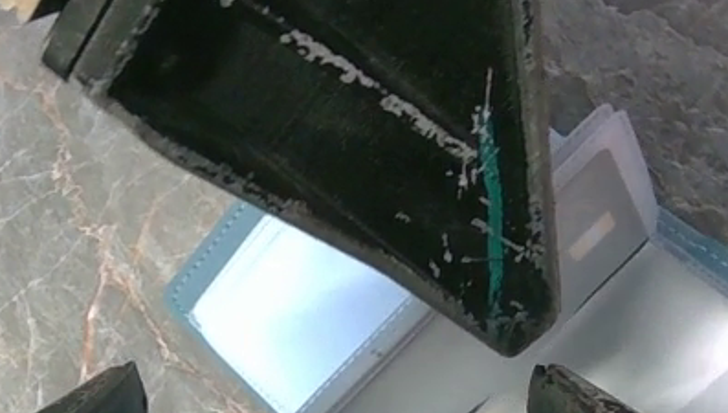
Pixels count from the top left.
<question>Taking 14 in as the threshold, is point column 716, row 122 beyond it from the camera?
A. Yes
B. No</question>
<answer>B.</answer>
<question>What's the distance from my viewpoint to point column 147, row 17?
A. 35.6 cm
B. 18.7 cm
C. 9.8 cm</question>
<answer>C.</answer>
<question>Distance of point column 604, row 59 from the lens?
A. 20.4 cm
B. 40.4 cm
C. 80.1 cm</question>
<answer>A.</answer>
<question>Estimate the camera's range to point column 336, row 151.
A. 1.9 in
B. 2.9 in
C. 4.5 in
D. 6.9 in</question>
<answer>C.</answer>
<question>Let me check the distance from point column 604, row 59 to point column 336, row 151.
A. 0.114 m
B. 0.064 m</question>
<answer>A.</answer>
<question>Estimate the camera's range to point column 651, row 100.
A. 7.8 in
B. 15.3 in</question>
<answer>A.</answer>
